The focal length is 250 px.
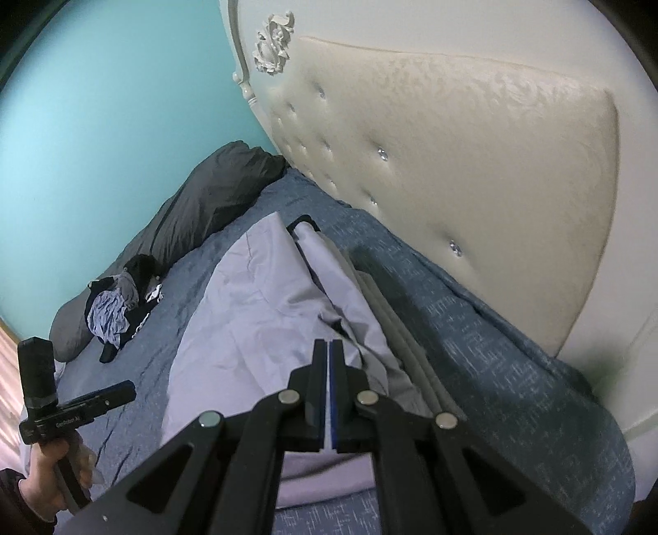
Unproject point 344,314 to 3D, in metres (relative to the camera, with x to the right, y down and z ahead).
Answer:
(0.011, 0.024, 0.183)

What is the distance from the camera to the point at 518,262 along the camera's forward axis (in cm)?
15.5

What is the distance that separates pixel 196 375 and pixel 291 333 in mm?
126

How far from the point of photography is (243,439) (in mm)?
59

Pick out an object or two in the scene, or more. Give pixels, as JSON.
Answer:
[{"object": "turquoise wall", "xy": [102, 102]}]

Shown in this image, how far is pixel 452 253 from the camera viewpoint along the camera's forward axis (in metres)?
0.251

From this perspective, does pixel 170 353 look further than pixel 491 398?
Yes

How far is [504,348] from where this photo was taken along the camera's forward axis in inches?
6.84

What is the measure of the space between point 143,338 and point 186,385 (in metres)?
0.599

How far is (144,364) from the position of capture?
51.8 cm

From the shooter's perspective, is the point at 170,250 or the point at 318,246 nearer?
the point at 318,246

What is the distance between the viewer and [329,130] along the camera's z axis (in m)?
0.348

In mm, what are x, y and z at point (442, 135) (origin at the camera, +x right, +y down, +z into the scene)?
(85, -108, 152)

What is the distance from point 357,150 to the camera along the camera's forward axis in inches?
12.35

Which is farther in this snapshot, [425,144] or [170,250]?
[170,250]

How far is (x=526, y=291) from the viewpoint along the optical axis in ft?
0.527

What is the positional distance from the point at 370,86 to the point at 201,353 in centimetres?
32.0

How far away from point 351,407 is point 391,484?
3.5cm
